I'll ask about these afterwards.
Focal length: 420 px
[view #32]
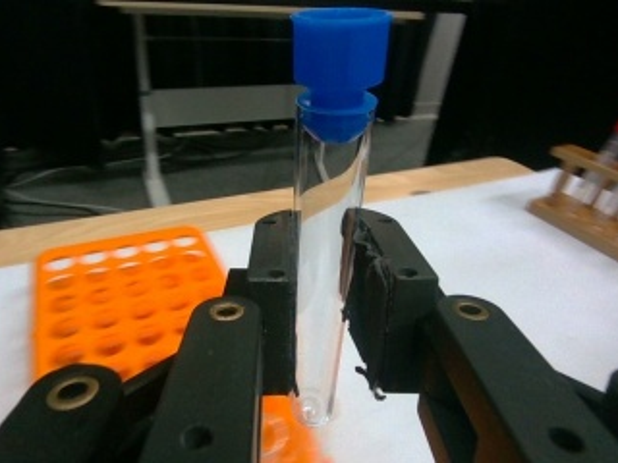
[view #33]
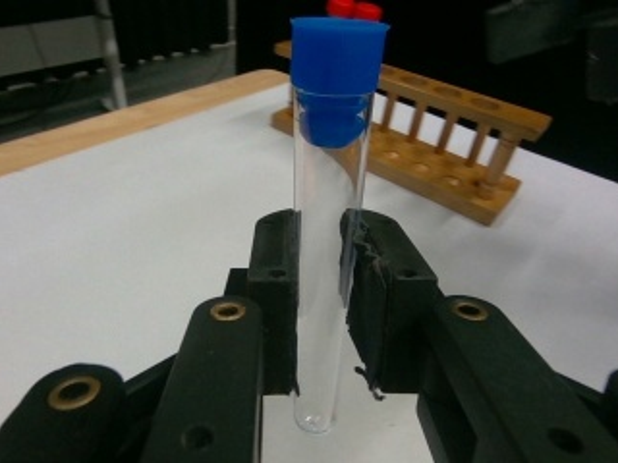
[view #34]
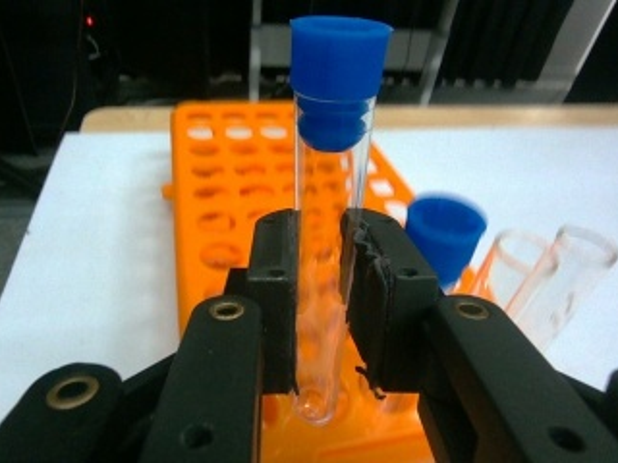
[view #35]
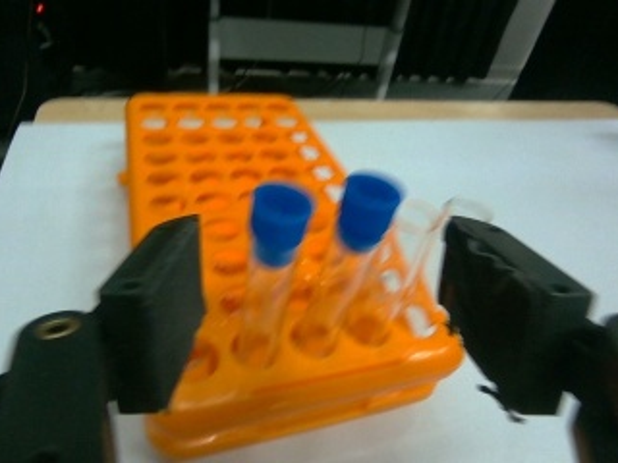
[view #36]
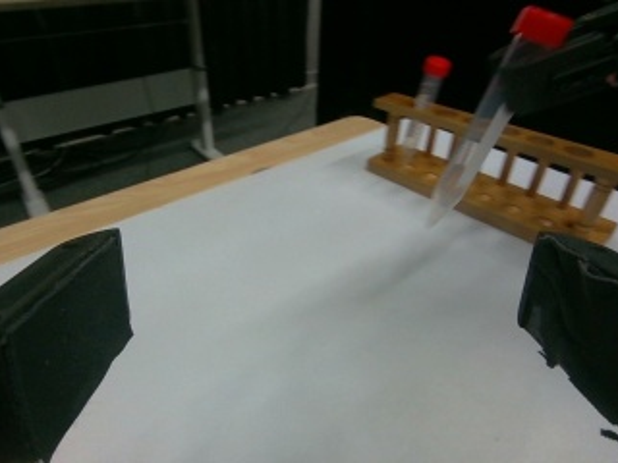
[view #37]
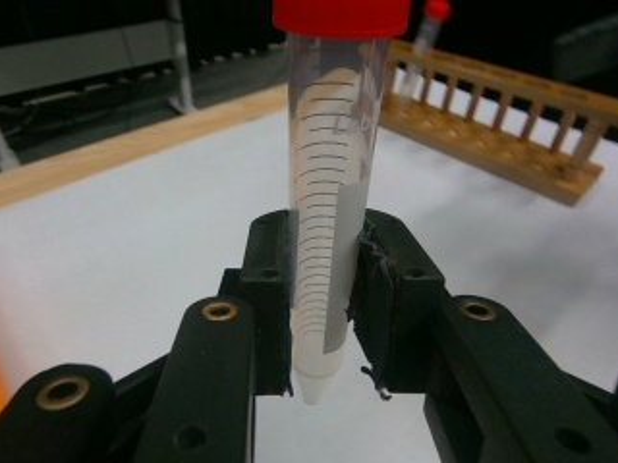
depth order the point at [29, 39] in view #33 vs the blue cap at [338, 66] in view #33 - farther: The point at [29, 39] in view #33
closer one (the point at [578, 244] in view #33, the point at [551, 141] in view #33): The point at [578, 244] in view #33
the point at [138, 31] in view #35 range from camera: 58.6 inches
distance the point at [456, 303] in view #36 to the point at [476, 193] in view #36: 6.0 inches
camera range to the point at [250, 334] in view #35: 5.4 inches
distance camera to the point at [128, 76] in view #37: 81.2 inches
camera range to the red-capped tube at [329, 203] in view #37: 3.2 inches
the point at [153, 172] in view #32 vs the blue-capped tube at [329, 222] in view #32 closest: The blue-capped tube at [329, 222] in view #32
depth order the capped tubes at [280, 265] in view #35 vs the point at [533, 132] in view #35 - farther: The point at [533, 132] in view #35
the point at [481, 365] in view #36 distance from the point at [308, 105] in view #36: 94.4 inches
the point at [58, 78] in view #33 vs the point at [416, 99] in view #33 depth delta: 61.4 inches
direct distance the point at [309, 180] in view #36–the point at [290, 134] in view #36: 68.8 inches
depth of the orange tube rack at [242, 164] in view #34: 9.2 inches
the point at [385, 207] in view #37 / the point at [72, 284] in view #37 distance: 10.0 inches
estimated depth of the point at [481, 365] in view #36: 11.0 inches
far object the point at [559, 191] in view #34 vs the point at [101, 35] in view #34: The point at [101, 35] in view #34
